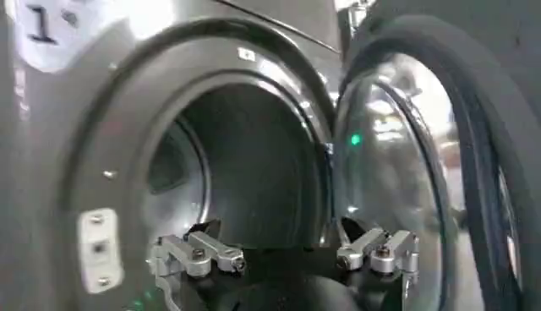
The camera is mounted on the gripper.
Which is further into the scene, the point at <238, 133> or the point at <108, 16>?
the point at <238, 133>
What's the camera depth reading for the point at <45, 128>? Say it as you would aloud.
two hundred forty-seven millimetres
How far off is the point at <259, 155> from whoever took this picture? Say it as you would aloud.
five hundred forty-seven millimetres
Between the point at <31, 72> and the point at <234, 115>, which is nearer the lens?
the point at <31, 72>
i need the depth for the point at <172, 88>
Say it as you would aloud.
three hundred fifty-three millimetres
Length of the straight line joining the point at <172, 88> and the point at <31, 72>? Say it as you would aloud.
one hundred forty-one millimetres
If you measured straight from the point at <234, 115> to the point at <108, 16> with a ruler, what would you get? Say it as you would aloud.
two hundred thirty millimetres
